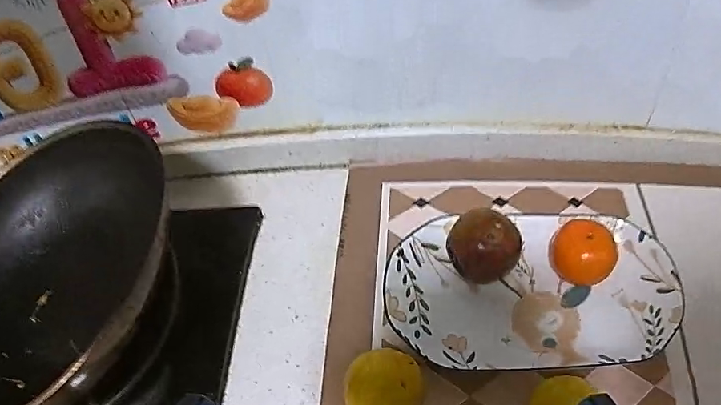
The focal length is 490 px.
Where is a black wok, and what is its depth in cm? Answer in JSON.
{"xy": [42, 278], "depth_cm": 41.3}
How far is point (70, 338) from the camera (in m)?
0.38
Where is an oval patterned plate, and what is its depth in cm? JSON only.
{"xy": [647, 338], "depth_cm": 39.0}
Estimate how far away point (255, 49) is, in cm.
43.7
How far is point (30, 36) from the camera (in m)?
0.39
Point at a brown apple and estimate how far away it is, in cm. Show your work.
Location: (483, 234)
Endpoints: (459, 216), (507, 273)
Size in pixels = √((507 - 459)² + (273 - 216)²) = 75 px
True size ≈ 6.4 cm
Distance from the camera = focal length · true size / size in pixels = 490 · 6.4 / 75 = 41.8 cm
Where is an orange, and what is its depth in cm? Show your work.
Location: (583, 250)
Endpoints: (583, 218), (583, 285)
Size in pixels = 285 - 218 = 67 px
True size ≈ 5.9 cm
Distance from the camera = focal length · true size / size in pixels = 490 · 5.9 / 67 = 43.1 cm
